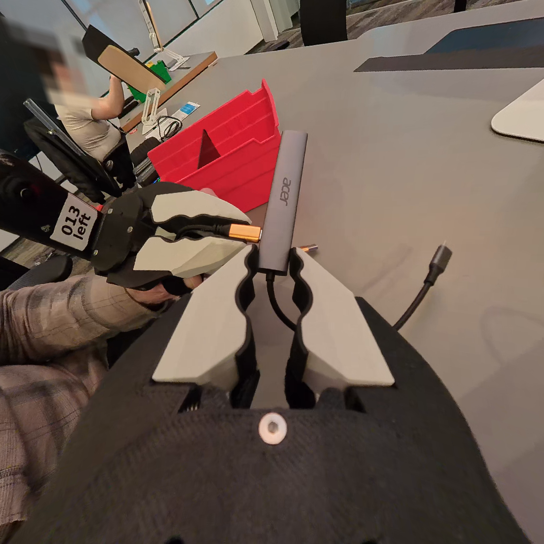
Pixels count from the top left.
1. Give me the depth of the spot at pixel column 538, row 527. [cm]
12.1 centimetres.
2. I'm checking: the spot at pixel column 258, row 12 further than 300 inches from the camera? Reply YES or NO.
NO.
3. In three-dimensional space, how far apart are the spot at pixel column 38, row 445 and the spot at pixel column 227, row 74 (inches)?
54.3 inches.
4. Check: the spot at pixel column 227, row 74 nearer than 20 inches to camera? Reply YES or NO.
NO.
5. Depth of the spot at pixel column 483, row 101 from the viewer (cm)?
29.6 centimetres.
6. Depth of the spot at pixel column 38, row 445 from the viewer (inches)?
8.5 inches.
